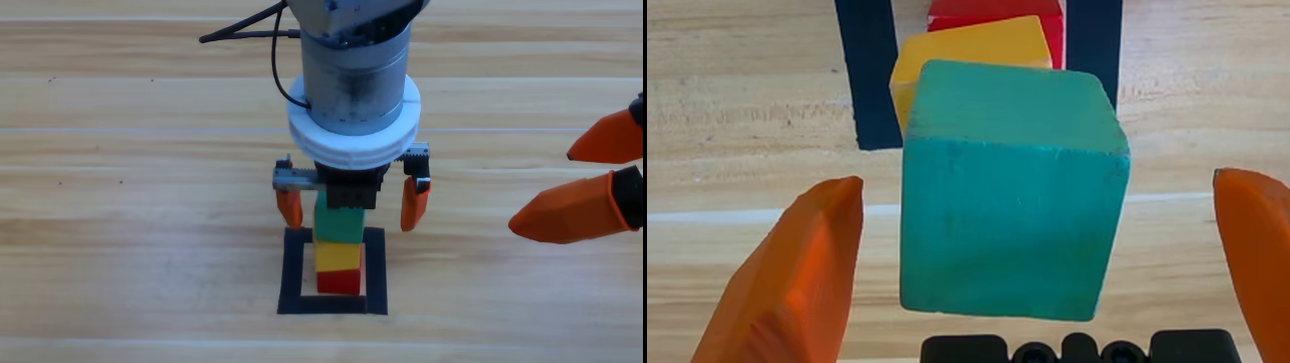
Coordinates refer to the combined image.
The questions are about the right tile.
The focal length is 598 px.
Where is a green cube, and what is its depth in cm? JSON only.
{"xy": [1009, 190], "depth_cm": 10.0}
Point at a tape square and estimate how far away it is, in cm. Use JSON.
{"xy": [855, 9], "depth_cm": 21.1}
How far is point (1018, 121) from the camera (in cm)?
10.1
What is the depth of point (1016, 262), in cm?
10.8
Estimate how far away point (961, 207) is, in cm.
10.2
